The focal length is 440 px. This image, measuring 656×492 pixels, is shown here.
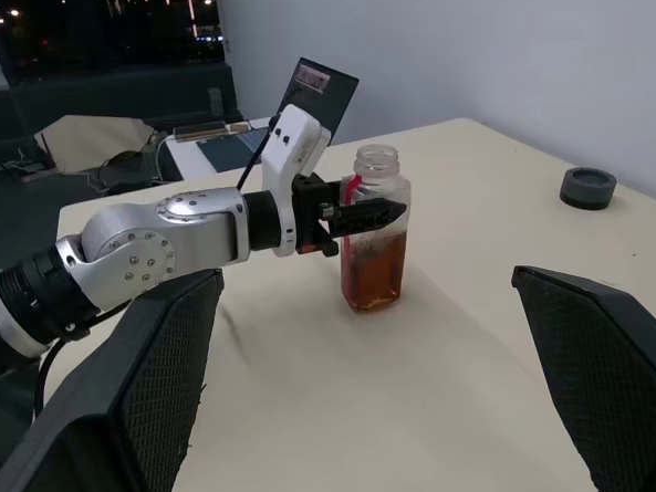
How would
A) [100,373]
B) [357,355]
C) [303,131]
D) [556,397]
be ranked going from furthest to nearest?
[357,355], [303,131], [556,397], [100,373]

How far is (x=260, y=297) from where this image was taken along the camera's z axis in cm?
44.5

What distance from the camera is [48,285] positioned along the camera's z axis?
27.0 centimetres

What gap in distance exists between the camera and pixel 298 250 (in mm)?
347

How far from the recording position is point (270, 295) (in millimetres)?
448

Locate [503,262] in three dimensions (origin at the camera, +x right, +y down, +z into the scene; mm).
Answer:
(195, 19, 483)

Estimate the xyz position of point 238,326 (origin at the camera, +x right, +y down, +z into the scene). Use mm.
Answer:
(-85, 77, 414)

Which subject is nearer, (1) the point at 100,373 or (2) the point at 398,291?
(1) the point at 100,373

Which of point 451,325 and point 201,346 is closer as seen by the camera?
point 201,346

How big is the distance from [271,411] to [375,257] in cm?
15.8

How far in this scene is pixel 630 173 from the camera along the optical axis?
61.6 cm

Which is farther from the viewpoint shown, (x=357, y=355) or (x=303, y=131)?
(x=357, y=355)

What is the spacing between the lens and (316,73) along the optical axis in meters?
1.04

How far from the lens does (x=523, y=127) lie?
2.477 ft

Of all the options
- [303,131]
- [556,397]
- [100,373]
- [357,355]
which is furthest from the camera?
[357,355]

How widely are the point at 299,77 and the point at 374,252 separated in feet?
2.73

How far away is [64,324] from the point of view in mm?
279

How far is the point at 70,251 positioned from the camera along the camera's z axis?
0.905 ft

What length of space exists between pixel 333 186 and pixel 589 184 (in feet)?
1.31

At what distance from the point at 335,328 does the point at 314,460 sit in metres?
0.13

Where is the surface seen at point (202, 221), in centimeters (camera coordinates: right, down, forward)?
(-8.6, -1.7, 29.9)

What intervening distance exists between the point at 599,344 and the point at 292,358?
1.081 feet

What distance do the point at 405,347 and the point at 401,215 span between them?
11.8 cm
